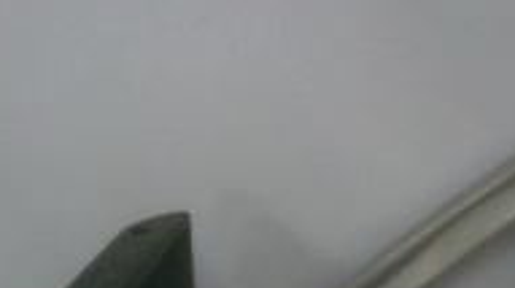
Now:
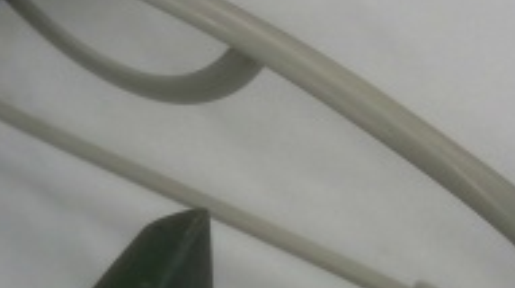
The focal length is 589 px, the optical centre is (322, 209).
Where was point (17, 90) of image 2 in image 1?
out of view
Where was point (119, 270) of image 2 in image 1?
on the gripper
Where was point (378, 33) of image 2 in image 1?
out of view
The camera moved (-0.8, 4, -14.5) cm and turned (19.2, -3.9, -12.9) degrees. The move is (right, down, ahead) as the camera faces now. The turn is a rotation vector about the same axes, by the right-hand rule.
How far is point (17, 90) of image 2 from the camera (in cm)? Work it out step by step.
Match in image 1: out of view, so can't triangulate
Depth ~ 30.6 cm
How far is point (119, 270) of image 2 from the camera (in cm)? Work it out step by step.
Match in image 1: it moves with the camera, so can't triangulate
Depth ~ 8.1 cm
